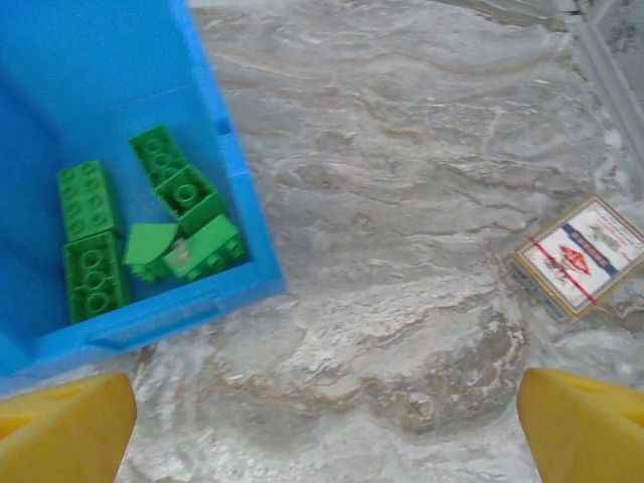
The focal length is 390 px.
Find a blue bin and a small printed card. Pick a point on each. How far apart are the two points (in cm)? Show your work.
Blue bin: at (97, 70), depth ~ 31.2 cm
Small printed card: at (574, 262), depth ~ 26.7 cm
Gap in the image plane ~ 38.4 cm
Depth gap = 31.2 - 26.7 = 4.5 cm
Total distance = sqrt(gap in the image plane**2 + depth gap**2) = sqrt(38.4**2 + 4.5**2) = 38.7 cm
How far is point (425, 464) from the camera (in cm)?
23.4
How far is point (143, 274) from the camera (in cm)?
26.0
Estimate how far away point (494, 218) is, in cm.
30.3
